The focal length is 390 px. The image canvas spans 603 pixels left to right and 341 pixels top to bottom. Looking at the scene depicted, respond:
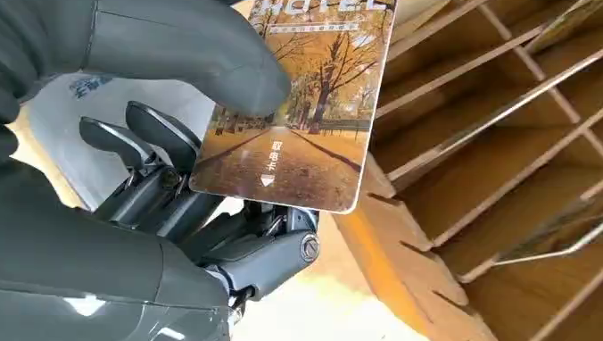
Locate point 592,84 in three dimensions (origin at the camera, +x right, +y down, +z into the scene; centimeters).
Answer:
(17.0, -5.0, 23.0)

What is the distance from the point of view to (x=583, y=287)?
0.555 ft

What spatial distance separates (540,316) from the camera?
16.9 cm

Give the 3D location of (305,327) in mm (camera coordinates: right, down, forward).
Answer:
(3, 127, 316)

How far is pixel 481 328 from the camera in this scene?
175 mm

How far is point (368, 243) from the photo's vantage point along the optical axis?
0.261m

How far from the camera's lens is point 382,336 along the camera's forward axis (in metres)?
0.351

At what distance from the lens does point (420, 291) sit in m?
0.220

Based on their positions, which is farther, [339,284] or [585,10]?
[339,284]

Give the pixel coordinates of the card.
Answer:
(308, 95)

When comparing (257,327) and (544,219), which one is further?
(257,327)

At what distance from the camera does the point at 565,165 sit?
0.209 metres

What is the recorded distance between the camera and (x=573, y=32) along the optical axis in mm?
257

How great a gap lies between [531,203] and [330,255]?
161 mm

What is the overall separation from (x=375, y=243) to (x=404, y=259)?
3.6cm

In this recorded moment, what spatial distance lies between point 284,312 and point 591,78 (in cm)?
26.2

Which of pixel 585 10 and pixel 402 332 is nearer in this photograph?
pixel 585 10

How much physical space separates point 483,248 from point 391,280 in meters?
0.089
